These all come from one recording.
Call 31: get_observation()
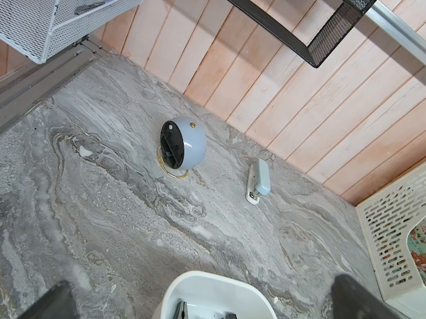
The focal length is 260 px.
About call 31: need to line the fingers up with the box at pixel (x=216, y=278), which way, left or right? right
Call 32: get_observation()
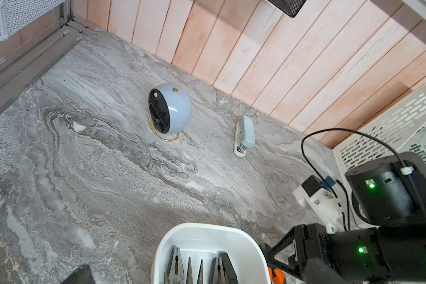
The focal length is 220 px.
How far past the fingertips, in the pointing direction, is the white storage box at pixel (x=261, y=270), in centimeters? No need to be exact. 14
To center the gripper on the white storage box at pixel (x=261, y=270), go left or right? right
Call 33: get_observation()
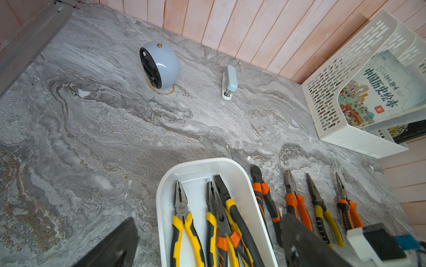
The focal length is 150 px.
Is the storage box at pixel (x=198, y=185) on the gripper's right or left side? left
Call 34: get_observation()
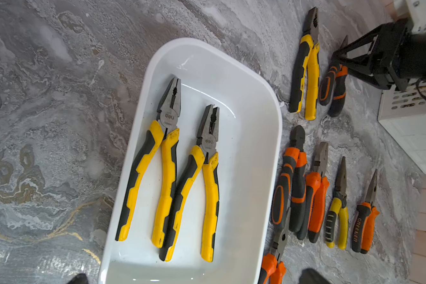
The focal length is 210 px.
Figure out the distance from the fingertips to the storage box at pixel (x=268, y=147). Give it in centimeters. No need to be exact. 19
